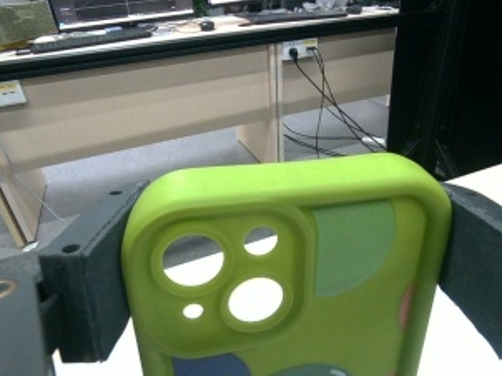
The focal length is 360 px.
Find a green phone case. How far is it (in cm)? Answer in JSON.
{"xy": [354, 212], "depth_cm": 8.2}
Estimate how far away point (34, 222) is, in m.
1.619
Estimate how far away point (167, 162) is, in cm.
217.1
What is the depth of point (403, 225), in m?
0.085
